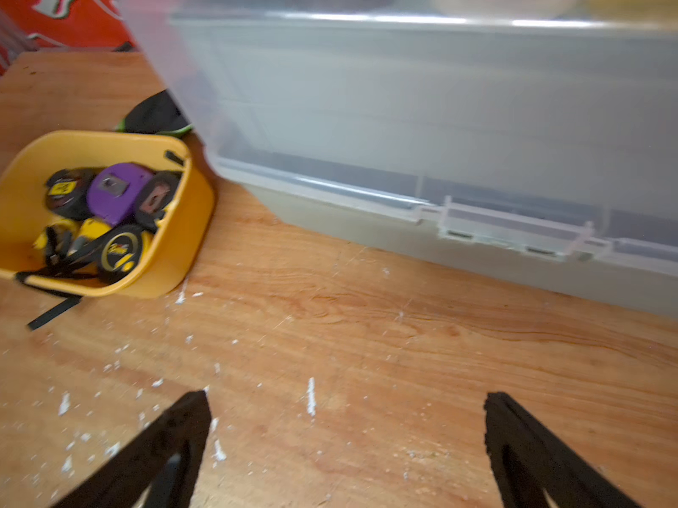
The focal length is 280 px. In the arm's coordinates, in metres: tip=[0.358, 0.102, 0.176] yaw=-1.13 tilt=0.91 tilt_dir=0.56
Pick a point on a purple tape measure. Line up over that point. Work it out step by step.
Purple tape measure: pixel (118, 184)
Spot straight below the gripper: (381, 398)
Error right in the picture ~ -0.308 m
Error up in the picture ~ 0.214 m
Picture right, in the arm's axes = (cos(yaw), sin(yaw)) = (cos(-1.13), sin(-1.13)) = (0.427, -0.904)
Picture up, in the arm's axes = (-sin(yaw), cos(yaw)) = (0.904, 0.427)
Move = error right * picture right + error up * picture up = -0.308 * (0.427, -0.904) + 0.214 * (0.904, 0.427) = (0.062, 0.370) m
Goal = tip + move = (0.358, 0.102) + (0.062, 0.370) = (0.420, 0.472) m
Distance to move = sqrt(0.062**2 + 0.370**2) = 0.375 m
Lined up already (within 0.02 m)? 0.375 >= 0.02, so no
